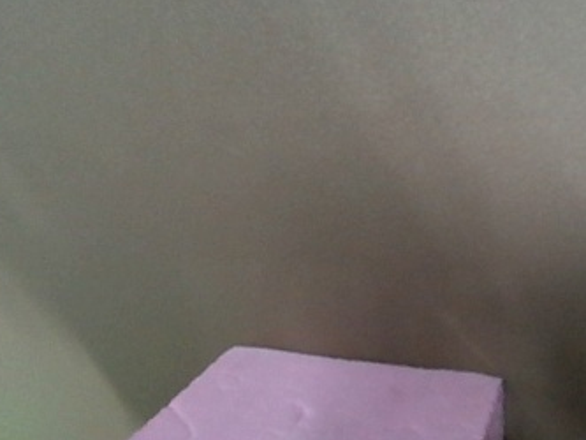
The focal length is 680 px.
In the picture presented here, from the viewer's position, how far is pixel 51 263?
176mm

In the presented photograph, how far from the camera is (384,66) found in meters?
0.124

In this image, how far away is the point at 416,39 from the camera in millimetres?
120

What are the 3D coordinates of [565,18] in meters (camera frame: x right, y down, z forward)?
(0.045, -0.033, 0.108)

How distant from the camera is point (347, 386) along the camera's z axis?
0.135 meters

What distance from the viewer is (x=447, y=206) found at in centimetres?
12.6

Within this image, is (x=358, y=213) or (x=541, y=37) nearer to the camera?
(x=541, y=37)

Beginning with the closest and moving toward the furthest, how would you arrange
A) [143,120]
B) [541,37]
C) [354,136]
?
[541,37]
[354,136]
[143,120]

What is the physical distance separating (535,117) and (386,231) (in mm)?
36

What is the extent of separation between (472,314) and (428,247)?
1.6 cm

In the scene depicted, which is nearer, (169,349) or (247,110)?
(247,110)

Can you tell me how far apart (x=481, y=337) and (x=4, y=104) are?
0.395ft

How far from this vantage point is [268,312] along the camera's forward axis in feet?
0.497

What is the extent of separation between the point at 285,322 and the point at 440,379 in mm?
36

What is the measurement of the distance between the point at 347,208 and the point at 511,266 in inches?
1.33

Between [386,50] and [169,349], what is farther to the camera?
[169,349]

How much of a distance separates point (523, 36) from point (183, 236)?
0.275 feet

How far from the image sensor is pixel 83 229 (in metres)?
0.168

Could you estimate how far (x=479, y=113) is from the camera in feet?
0.390

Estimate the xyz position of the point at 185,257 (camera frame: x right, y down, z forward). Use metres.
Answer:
(-0.024, 0.009, 0.157)

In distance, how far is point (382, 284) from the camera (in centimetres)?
13.7

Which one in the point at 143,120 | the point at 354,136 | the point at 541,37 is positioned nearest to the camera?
the point at 541,37

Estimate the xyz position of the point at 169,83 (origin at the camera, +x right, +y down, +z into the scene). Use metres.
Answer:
(-0.025, -0.028, 0.146)
